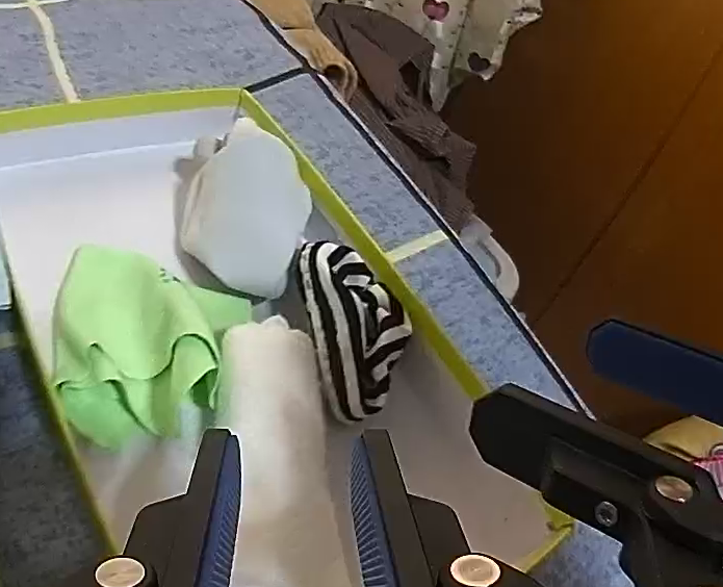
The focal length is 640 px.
### Is the surface at [150, 124] nearer the camera than the surface at [397, 122] is?
yes

### Quick one: the surface at [602, 76] nearer the lens than the surface at [446, 511]?
no

### For the surface at [430, 34] and the surface at [22, 379], whose distance to the camera is larger? Reply in plain English.
The surface at [430, 34], by depth.

### Guess how far the surface at [27, 195] is from the lens. (Unit: meters) Reply in plain English.
Close to 0.277 m.

